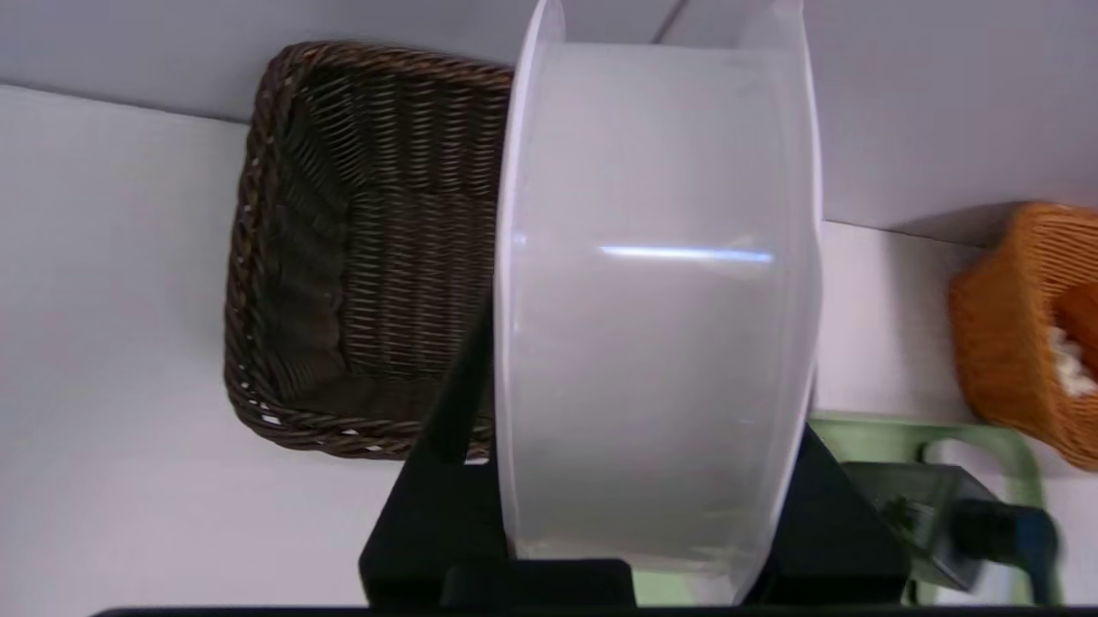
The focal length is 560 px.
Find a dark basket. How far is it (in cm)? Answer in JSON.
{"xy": [284, 257], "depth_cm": 26.7}
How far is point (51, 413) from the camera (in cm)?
29.6
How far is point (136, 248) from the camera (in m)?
0.326
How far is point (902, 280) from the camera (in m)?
0.479
